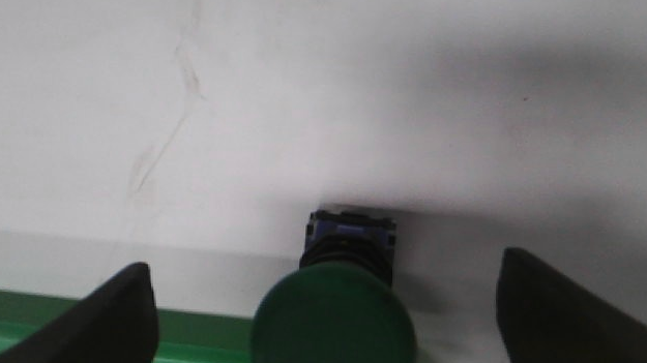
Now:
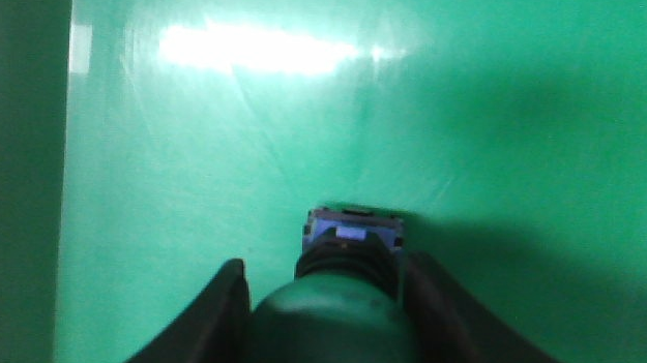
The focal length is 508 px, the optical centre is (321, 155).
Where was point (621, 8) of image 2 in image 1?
out of view
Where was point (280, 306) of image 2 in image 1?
moved
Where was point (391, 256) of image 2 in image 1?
moved
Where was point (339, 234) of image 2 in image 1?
moved
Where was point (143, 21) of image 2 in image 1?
out of view
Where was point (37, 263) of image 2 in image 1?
out of view
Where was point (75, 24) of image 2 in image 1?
out of view
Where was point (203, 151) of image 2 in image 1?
out of view
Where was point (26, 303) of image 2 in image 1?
out of view
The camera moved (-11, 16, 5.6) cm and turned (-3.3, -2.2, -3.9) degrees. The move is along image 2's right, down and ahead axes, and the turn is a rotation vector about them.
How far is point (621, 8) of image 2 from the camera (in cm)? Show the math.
In image 1: out of view, so can't triangulate
Depth by eye ~ 15.8 cm
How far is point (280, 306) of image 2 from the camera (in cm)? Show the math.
In image 1: it moved, so can't triangulate
Depth by eye ~ 10.5 cm
